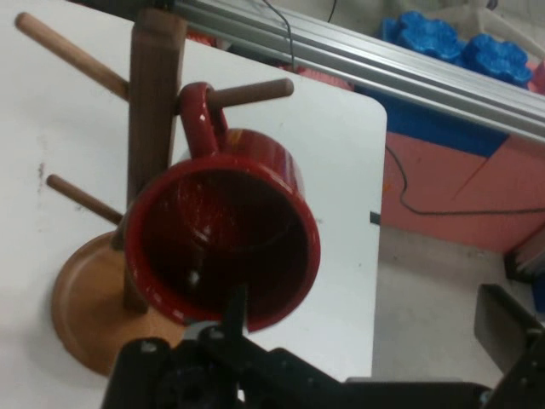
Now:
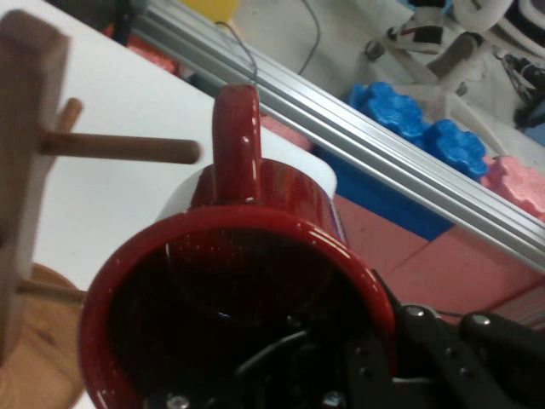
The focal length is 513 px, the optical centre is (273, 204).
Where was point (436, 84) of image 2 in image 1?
[465, 3]
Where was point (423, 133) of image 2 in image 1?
[461, 52]
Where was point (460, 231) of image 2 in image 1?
[516, 141]
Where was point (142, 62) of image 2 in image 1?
[189, 43]
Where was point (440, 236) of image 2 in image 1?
[497, 150]
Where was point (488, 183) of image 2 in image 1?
[535, 88]
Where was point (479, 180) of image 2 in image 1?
[526, 86]
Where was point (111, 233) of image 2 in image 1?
hidden
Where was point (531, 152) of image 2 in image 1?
out of view
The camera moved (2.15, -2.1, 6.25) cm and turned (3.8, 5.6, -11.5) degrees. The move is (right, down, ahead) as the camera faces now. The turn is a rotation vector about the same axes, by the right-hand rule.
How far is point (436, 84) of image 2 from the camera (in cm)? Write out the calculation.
Match in image 1: (465, 3)
Lens distortion: small
Without the rotation = (465, 3) rotated by (-3.8, -5.6, 11.5) degrees = (437, 82)
Disparity in y = 82 - 84 = -2 px, too small to triangulate
Estimated depth ≈ 179.0 cm
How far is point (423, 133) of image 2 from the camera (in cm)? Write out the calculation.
Match in image 1: (461, 52)
Lens distortion: small
Without the rotation = (461, 52) rotated by (-3.8, -5.6, 11.5) degrees = (426, 126)
Disparity in y = 126 - 133 = -7 px, too small to triangulate
Estimated depth ≈ 97.4 cm
